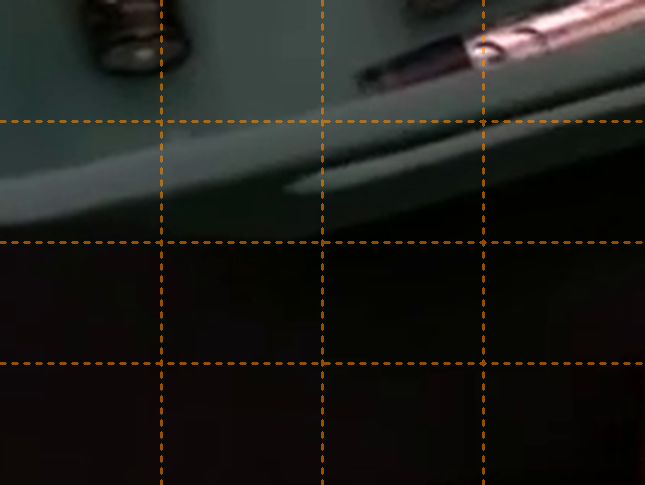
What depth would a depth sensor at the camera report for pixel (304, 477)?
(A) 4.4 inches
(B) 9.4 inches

(A)

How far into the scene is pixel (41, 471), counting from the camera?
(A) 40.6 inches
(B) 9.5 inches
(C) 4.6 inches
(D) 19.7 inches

(C)

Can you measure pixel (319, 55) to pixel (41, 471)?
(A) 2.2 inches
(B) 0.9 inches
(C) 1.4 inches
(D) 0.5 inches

(A)

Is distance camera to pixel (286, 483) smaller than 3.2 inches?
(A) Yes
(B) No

(B)

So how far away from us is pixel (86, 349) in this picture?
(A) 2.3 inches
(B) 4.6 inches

(B)

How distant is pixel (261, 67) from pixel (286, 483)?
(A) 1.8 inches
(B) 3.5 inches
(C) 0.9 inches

(A)

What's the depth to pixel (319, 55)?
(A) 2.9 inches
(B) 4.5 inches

(B)

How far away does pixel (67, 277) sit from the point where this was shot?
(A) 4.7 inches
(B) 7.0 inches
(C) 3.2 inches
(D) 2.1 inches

(A)

